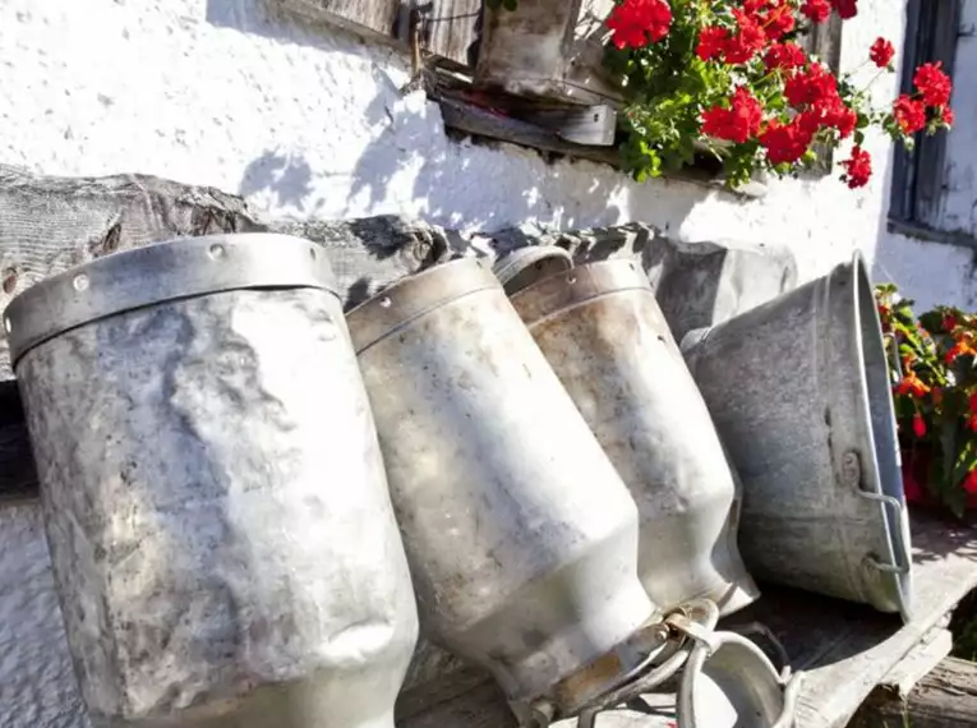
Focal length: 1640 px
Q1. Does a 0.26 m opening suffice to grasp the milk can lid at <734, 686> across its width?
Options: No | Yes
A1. Yes

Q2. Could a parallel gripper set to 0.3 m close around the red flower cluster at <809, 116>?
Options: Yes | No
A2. Yes

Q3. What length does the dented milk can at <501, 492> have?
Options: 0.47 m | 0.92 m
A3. 0.47 m

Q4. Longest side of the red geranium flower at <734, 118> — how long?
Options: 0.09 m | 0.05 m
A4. 0.09 m

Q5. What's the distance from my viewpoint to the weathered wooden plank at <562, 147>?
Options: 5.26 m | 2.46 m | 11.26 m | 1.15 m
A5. 2.46 m

